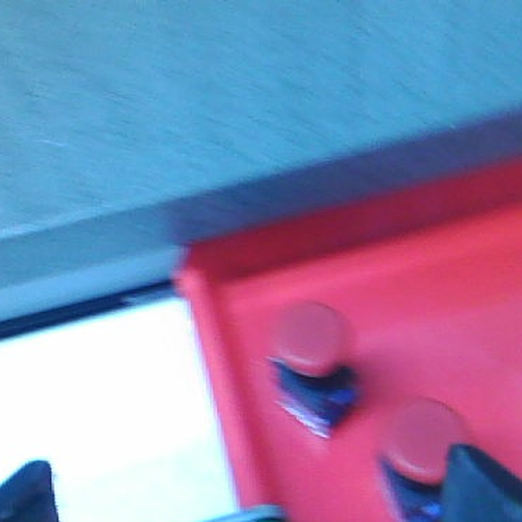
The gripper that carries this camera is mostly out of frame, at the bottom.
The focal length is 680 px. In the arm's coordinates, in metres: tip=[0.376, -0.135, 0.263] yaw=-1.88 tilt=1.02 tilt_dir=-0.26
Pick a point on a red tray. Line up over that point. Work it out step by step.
Red tray: pixel (518, 291)
Where the gripper would land: below the picture
Gap right in the picture ≈ 0.141 m
Gap up in the picture ≈ 0.222 m
Picture right, in the arm's axes = (cos(yaw), sin(yaw)) = (cos(-1.88), sin(-1.88)) = (-0.304, -0.953)
Picture up, in the arm's axes = (-sin(yaw), cos(yaw)) = (0.953, -0.304)
Move = gap right × picture right + gap up × picture up = 0.141 × (-0.304, -0.953) + 0.222 × (0.953, -0.304) = (0.169, -0.202) m
Goal = tip + move = (0.376, -0.135) + (0.169, -0.202) = (0.545, -0.337) m
Distance to move = √(0.169² + (-0.202)²) = 0.263 m
Already lined up (within 0.02 m)? 0.263 ≥ 0.02, so no
